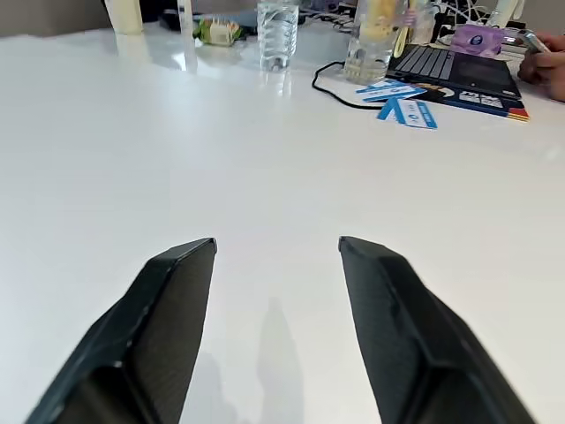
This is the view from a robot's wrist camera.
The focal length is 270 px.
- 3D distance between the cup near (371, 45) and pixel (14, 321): 56cm.
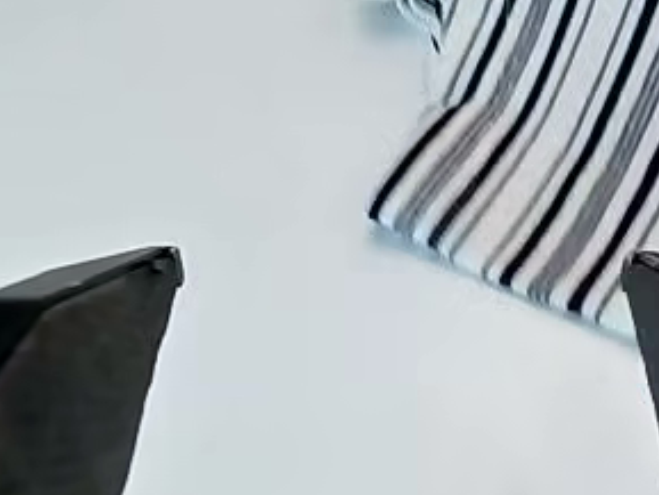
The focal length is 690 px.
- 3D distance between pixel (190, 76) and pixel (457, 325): 13cm.
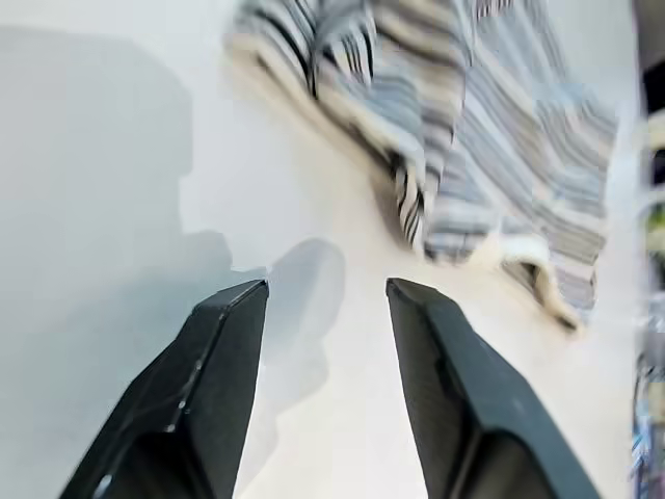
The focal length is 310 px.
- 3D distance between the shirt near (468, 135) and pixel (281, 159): 13cm.
